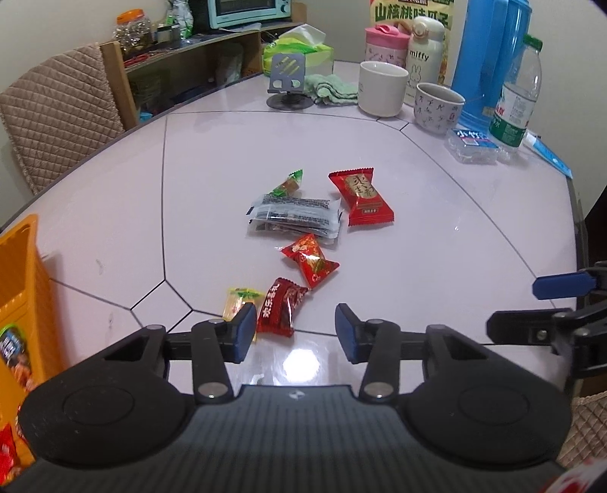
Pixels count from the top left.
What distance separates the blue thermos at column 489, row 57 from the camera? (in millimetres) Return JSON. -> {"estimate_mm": 310}
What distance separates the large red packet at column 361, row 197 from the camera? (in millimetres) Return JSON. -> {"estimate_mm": 268}
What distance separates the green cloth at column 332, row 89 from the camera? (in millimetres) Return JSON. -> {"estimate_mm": 452}
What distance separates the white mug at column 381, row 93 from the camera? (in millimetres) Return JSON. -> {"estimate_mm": 404}
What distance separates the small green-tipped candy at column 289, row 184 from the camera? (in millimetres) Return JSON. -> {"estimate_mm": 290}
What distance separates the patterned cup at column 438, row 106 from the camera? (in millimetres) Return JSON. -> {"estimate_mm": 366}
